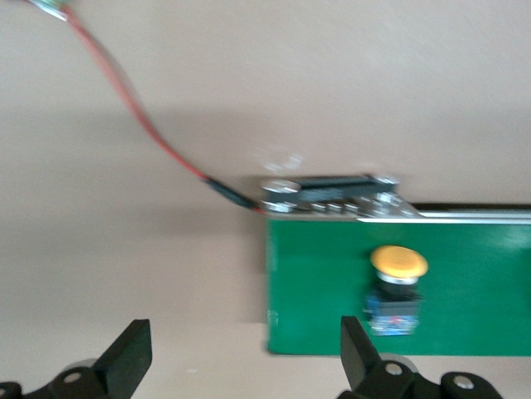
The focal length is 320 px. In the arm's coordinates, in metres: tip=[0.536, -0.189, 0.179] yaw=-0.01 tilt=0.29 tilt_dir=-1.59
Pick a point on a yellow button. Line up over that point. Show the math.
Yellow button: pixel (399, 262)
Where the gripper would land: (258, 195)
Error right in the image ≈ 0.122 m
Error up in the image ≈ -0.033 m
Image right, in the arm's axes = (cos(yaw), sin(yaw)) = (cos(-0.01), sin(-0.01)) = (1.000, -0.010)
Image up, in the arm's axes = (-sin(yaw), cos(yaw)) = (0.010, 1.000)
Move = error right × image right + error up × image up = 0.122 × (1.000, -0.010) + (-0.033) × (0.010, 1.000) = (0.122, -0.034) m
New position = tip + move = (0.536, -0.189) + (0.122, -0.034) = (0.658, -0.223) m
Length of the move = √(0.122² + (-0.034)²) = 0.127 m
Lined up before moving (within 0.02 m)? 0.127 ≥ 0.02, so no
